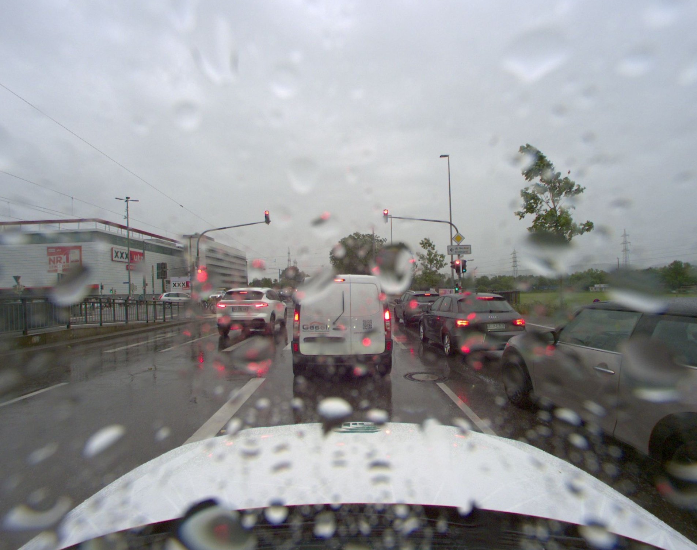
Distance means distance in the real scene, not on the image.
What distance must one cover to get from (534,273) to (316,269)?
1979 centimetres

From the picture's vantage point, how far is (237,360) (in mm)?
11215

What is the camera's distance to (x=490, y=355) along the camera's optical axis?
7145 mm

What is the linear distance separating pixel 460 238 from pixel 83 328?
20.3 metres

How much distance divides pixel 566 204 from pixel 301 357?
16.8 metres

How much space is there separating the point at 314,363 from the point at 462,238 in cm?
1958

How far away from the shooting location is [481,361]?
23.7 ft

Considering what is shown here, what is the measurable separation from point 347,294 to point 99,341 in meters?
9.30

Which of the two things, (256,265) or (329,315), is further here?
(256,265)

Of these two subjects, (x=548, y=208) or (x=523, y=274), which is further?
(x=523, y=274)

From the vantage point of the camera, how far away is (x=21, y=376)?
8830 millimetres

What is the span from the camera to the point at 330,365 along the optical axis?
571 centimetres

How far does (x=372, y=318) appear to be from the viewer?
5887 millimetres

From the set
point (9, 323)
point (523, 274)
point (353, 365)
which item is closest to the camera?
point (353, 365)

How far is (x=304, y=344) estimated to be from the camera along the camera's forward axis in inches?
229

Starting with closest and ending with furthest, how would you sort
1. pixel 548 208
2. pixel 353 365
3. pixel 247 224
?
pixel 353 365 → pixel 548 208 → pixel 247 224

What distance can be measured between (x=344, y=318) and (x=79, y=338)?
956 centimetres

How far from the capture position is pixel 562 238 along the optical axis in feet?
55.3

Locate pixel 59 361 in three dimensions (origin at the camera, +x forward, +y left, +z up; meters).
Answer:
(9.91, 8.19, -2.44)

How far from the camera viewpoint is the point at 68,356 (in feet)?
34.1

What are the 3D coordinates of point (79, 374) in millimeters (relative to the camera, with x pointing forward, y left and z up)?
(10904, 8394, -3077)

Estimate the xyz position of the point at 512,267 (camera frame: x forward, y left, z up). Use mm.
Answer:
(22148, -10226, 451)

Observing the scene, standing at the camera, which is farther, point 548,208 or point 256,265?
point 548,208
